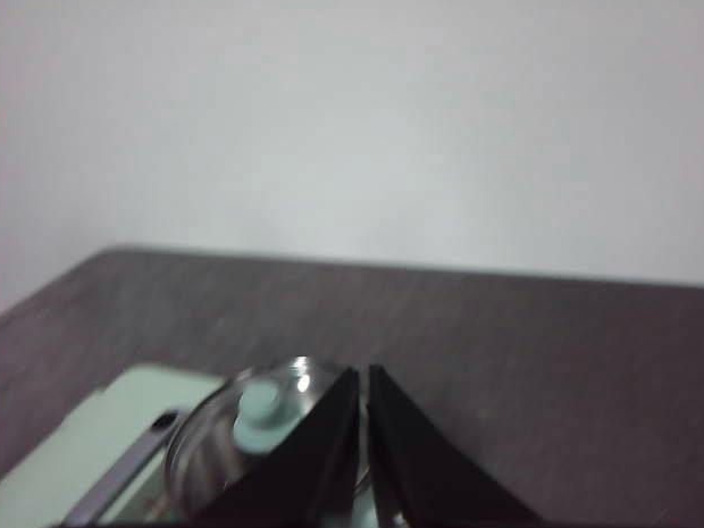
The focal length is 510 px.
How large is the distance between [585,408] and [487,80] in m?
0.400

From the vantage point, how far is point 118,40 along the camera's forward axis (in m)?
0.815

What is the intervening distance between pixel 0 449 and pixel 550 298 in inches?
28.28

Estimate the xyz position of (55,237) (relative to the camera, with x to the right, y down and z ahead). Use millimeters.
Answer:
(-665, -59, 1167)

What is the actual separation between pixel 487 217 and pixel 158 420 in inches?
19.96

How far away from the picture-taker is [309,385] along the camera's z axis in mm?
423

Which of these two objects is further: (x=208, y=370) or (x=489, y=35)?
(x=208, y=370)

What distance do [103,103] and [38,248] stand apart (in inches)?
19.62

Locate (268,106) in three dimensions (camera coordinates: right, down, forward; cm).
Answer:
(-12.6, -23.8, 77.5)

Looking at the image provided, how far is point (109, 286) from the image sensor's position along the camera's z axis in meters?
0.941

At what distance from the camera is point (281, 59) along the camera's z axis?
2.386 feet

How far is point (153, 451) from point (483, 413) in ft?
1.072

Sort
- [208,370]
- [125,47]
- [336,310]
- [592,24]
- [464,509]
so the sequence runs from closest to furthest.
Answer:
[464,509], [592,24], [208,370], [336,310], [125,47]

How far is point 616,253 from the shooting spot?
68.7 cm

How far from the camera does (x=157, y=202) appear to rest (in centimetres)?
98.0

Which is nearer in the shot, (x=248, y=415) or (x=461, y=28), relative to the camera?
(x=248, y=415)

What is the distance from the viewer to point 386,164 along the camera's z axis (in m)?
0.751

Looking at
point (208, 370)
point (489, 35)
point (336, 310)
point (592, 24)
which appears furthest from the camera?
point (336, 310)

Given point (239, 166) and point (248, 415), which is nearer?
point (248, 415)

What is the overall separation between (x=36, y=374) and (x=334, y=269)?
46.0 cm

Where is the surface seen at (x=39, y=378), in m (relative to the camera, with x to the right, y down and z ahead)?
(-0.441, 0.162, 0.734)

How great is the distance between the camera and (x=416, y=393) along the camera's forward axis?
1.927 ft

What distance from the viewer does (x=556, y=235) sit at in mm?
707
